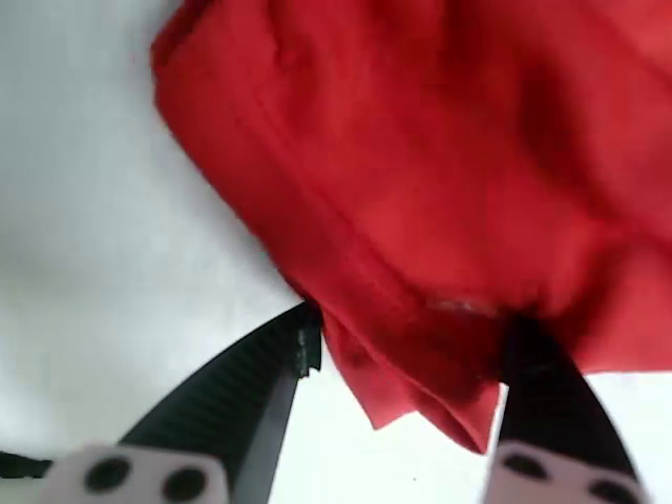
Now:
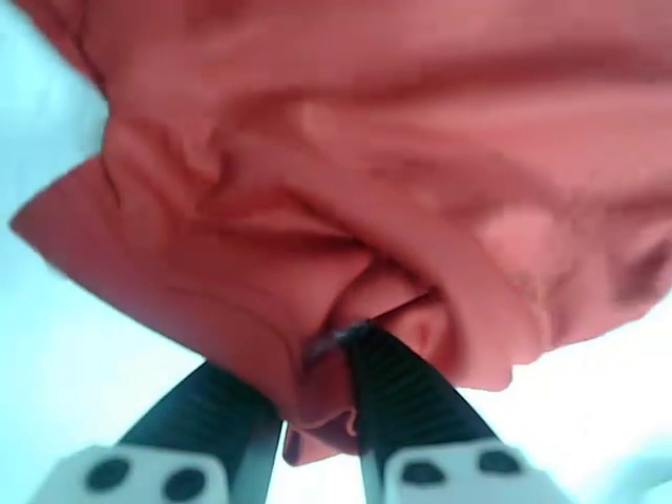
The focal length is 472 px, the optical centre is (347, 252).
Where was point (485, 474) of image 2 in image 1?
on the gripper
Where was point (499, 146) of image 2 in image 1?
out of view
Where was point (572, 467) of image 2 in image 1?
out of view
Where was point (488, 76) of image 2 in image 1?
out of view
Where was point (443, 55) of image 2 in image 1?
out of view
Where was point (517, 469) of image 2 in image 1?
on the gripper
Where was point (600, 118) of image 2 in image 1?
out of view
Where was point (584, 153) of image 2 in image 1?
out of view
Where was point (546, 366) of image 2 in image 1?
out of view
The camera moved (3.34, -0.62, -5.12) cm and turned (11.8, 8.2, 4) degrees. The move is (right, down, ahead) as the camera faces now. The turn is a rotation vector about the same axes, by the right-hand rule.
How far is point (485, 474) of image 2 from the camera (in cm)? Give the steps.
Same point in image 1: it moves with the camera, so can't triangulate
Estimated depth ≈ 7.4 cm
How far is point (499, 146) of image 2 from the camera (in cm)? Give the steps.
Same point in image 1: out of view, so can't triangulate
Estimated depth ≈ 13.7 cm
